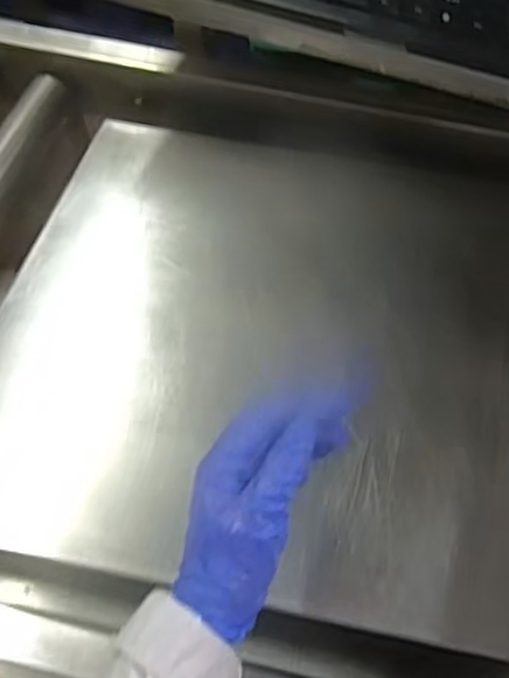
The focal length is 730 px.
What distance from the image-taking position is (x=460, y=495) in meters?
0.562

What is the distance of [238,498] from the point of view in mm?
418

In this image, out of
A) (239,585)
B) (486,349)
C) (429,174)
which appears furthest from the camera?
(429,174)

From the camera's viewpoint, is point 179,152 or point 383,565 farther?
point 179,152

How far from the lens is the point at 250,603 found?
41.9 centimetres

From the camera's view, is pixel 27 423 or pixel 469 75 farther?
pixel 27 423

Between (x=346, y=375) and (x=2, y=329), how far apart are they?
298 mm

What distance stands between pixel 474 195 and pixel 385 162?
0.314 ft

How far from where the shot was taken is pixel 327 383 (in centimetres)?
62.8

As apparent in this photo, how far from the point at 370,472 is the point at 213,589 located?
8.26 inches

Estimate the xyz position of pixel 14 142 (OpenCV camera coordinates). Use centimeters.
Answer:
(-24.6, -20.8, 79.0)

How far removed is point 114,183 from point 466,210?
344mm

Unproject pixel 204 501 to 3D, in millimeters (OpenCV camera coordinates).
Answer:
(-23, 85, 425)

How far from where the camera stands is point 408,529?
0.560m

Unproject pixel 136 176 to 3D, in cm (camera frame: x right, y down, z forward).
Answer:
(-11.4, -16.2, 73.2)

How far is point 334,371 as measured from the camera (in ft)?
2.083

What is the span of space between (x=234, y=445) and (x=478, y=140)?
42.6 centimetres

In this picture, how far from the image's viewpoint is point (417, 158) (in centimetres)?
70.2

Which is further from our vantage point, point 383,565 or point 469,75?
point 383,565

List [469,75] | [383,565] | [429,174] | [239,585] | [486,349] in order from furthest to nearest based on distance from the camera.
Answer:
[429,174] → [486,349] → [383,565] → [469,75] → [239,585]

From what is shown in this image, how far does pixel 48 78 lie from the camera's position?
0.812 metres

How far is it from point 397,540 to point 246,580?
0.191m

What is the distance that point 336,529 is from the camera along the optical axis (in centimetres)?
57.0
